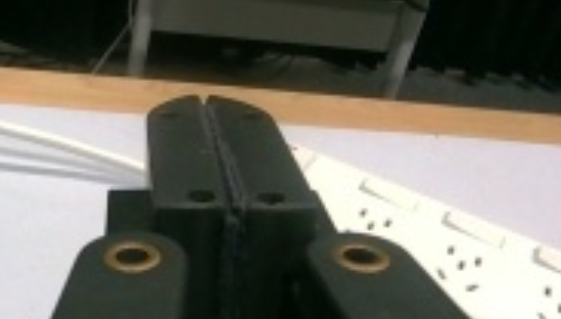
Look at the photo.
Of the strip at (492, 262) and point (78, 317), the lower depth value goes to point (78, 317).
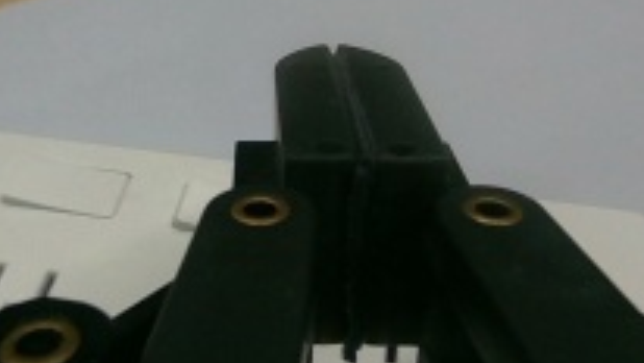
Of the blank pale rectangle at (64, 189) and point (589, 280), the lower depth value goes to point (589, 280).
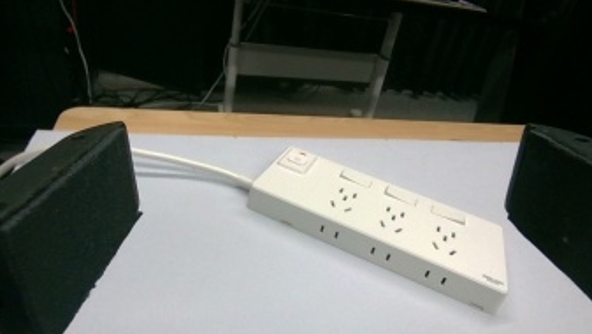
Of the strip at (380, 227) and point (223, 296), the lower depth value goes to point (223, 296).
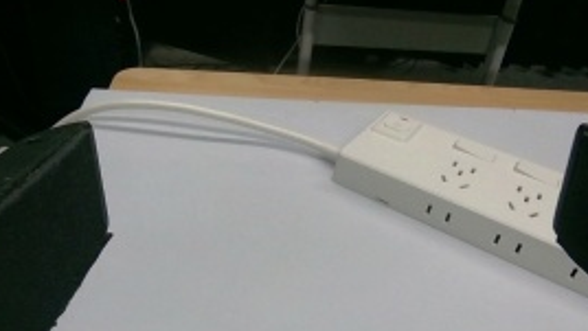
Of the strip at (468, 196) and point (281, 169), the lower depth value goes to the strip at (468, 196).
